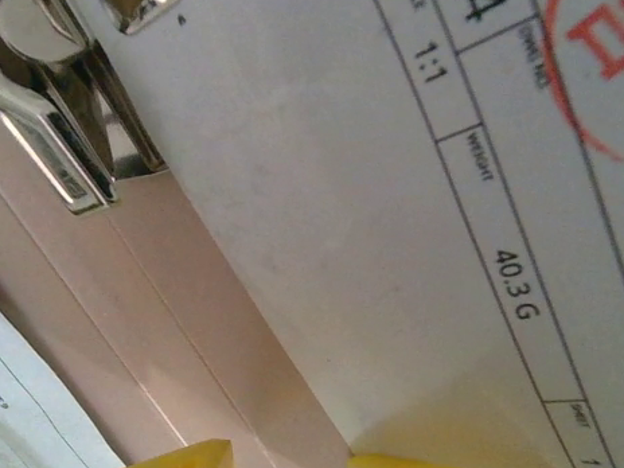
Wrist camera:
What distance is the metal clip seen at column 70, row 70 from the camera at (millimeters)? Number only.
64
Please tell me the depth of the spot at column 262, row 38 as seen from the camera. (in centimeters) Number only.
5.2
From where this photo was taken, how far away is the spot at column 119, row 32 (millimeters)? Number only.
58
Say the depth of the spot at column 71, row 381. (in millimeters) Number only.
112
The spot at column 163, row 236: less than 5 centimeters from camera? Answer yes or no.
No.
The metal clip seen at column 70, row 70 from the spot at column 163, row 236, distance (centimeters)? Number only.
2.5
